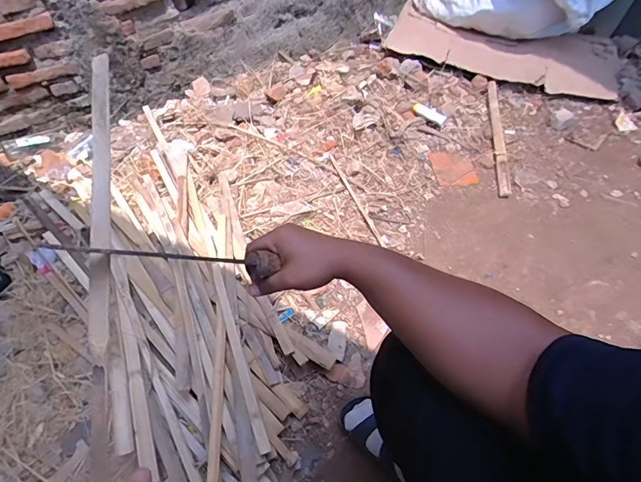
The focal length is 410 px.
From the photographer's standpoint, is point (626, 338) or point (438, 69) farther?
point (438, 69)

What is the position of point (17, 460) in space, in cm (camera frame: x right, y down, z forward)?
(-58.0, 42.0, 75.7)

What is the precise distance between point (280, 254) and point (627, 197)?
1.28m

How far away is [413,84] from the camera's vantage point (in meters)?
1.54

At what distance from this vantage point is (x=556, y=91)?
5.499 feet

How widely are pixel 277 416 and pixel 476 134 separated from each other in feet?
3.69

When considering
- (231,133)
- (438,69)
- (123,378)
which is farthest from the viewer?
(438,69)

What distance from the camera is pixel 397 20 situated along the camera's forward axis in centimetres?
181.0

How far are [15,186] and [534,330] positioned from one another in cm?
141.6

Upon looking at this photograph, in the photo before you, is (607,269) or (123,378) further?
(607,269)

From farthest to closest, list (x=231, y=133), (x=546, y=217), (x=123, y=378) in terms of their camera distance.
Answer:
1. (x=231, y=133)
2. (x=546, y=217)
3. (x=123, y=378)

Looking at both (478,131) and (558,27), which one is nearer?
(478,131)

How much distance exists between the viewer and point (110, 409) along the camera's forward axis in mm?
795

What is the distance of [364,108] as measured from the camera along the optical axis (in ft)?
4.57

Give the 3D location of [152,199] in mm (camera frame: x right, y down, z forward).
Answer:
(-475, -116, 1152)

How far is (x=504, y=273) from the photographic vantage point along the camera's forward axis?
1065 mm

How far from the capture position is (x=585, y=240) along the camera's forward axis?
1137mm

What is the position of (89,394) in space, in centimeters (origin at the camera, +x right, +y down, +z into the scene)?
(-48.6, 32.1, 84.0)

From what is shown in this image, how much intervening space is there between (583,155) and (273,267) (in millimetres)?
1322

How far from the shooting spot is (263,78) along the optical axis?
1.60m

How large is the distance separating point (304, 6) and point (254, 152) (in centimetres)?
74.2

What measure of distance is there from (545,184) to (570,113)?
459 millimetres

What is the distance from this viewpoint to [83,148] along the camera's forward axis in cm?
133.6
